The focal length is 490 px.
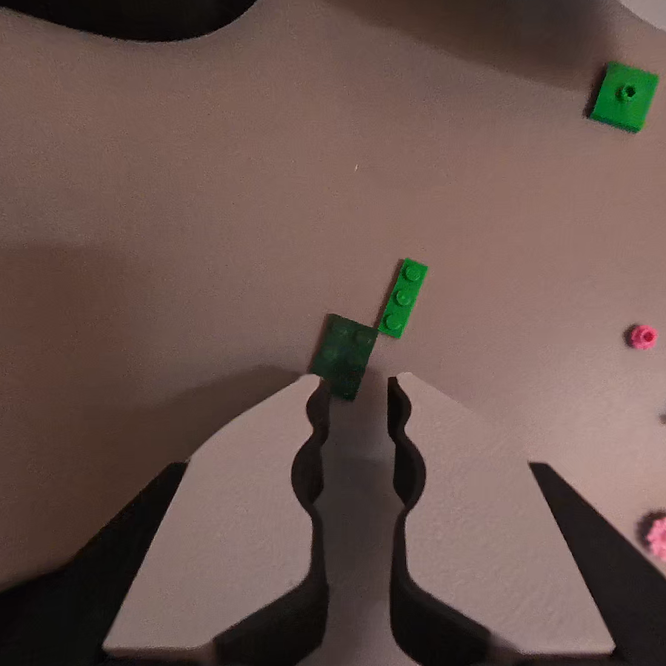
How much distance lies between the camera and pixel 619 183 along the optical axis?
0.158 meters

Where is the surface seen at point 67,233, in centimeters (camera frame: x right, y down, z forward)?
(-8.4, -2.9, 16.8)

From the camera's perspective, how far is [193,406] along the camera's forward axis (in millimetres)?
160

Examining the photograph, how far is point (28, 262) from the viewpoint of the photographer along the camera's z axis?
0.168 meters

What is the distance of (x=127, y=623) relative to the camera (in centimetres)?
6.2

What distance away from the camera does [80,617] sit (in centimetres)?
6.3

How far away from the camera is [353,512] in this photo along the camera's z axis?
153 mm

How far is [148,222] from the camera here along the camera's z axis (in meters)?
0.167

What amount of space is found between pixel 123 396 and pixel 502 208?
136mm

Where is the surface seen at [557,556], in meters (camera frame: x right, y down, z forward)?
(0.035, 0.035, 0.069)

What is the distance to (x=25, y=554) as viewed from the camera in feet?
0.520

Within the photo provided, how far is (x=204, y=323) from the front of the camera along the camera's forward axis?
0.163 meters

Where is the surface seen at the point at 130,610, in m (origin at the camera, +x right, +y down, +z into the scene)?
(-0.028, 0.039, 0.063)
